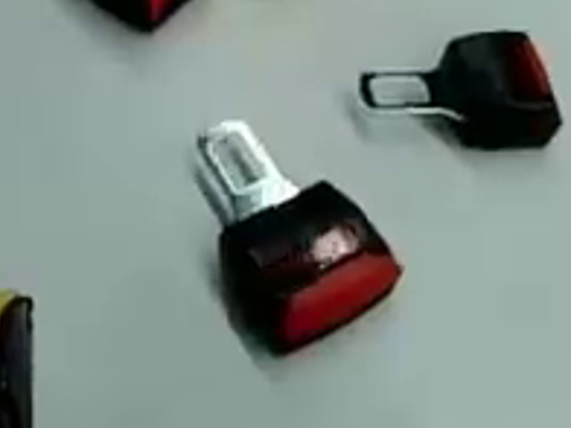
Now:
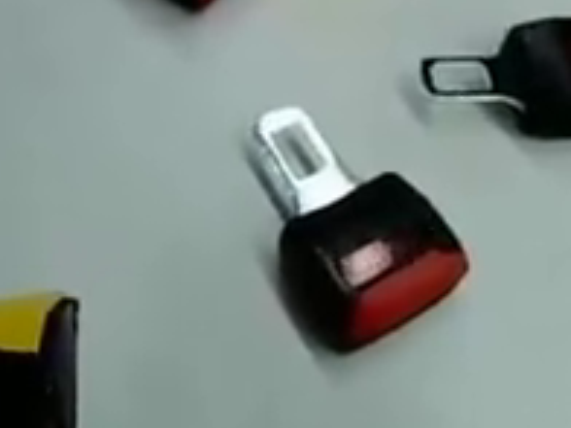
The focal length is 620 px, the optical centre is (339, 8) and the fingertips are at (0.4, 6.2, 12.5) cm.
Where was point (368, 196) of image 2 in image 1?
[301, 204]
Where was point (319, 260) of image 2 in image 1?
[254, 265]
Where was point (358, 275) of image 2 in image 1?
[292, 280]
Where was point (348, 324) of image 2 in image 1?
[283, 327]
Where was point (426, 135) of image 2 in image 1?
[364, 146]
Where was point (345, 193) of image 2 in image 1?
[280, 201]
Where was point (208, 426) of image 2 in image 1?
[154, 424]
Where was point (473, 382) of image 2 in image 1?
[409, 384]
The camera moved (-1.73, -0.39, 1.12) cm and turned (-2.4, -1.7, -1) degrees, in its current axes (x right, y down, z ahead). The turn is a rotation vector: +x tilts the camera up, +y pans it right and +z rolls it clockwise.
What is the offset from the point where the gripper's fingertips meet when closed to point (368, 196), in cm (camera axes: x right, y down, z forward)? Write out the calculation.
In image 1: (301, 204)
Lens distortion: small
With the camera's turn undone = (301, 204) rotated by (2.4, 1.7, 1) degrees = (317, 175)
Disparity in x = 317 − 368 = -51 px
Pixels from centre = 317 − 339 = -22 px
Depth = (focal length × move right − pixels from centre × move ahead) ÷ disparity = (620 × (-1.73) − (-22) × 1.12) ÷ (-51) = (-1072.6 − (-24.64)) ÷ (-51) = -1047.96 ÷ (-51) = 20.5 cm
Right of the camera ≈ 1.0 cm
Down from the camera ≈ 6.5 cm
Offset = (right, down, depth) − fingertips = (1.0, 6.5, 20.5) − (0.4, 6.2, 12.5) = (0.6, 0.3, 8.0) cm
Would the fingertips close on that exact spot? no
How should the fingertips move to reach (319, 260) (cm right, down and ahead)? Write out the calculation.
In image 1: (254, 265)
Lens distortion: too large to triangulate
Depth by eye ≈ 17.9 cm
Right of the camera ≈ -0.6 cm
Down from the camera ≈ 7.8 cm
Offset = (right, down, depth) − fingertips = (-0.6, 7.8, 17.9) − (0.4, 6.2, 12.5) = (-1.0, 1.6, 5.4) cm
Would the fingertips close on that exact spot? no
